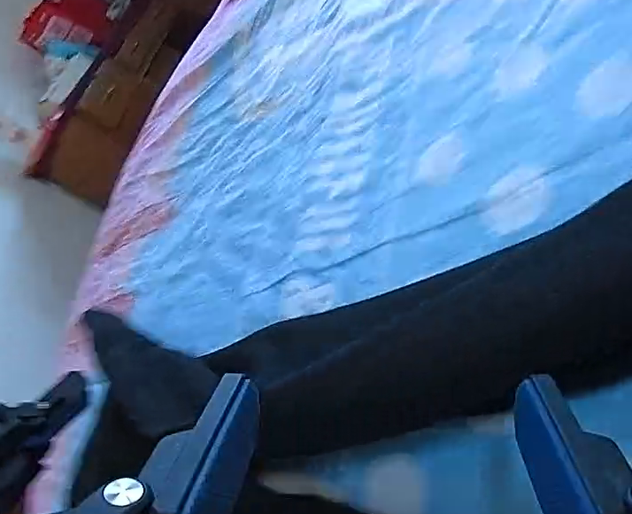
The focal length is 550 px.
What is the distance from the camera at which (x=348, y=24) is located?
1.285ft

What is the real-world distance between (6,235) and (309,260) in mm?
2108

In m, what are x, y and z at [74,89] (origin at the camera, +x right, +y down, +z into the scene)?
(-0.882, -0.589, 1.773)

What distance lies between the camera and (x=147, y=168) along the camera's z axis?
0.645 meters

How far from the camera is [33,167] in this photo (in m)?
1.968

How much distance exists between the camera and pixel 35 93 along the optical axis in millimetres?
2156

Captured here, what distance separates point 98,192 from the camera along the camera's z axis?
2094 millimetres

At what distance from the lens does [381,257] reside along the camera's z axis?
0.234 metres

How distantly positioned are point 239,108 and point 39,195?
1.928 metres

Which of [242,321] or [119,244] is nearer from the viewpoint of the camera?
[242,321]

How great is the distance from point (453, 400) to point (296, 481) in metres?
0.086

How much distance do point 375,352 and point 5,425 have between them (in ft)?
0.651

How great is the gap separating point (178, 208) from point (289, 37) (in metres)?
0.195

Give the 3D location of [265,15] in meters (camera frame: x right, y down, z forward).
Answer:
(-0.065, -0.281, 0.597)

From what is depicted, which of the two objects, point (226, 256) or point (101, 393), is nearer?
point (226, 256)

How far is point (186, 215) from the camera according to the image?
0.481 metres

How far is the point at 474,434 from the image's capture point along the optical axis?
0.159m

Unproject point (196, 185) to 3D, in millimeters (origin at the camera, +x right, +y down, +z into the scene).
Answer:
(-112, -65, 500)

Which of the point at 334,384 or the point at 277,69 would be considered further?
the point at 277,69

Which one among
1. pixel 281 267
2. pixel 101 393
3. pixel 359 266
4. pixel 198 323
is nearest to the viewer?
pixel 359 266

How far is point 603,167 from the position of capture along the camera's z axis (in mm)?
156

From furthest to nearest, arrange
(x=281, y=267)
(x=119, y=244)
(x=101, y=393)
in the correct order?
(x=119, y=244)
(x=101, y=393)
(x=281, y=267)

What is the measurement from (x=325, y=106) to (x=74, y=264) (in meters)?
2.051
